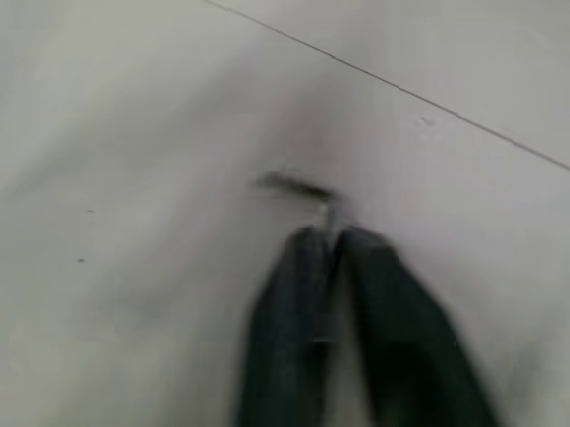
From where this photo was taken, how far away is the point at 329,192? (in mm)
about 108 millimeters
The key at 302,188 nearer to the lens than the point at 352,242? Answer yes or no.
no
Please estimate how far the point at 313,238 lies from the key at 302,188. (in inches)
about 1.1 inches
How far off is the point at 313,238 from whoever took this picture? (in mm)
about 87 millimeters
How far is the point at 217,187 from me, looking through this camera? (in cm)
about 11.0 centimeters
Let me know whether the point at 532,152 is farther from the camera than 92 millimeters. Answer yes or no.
yes
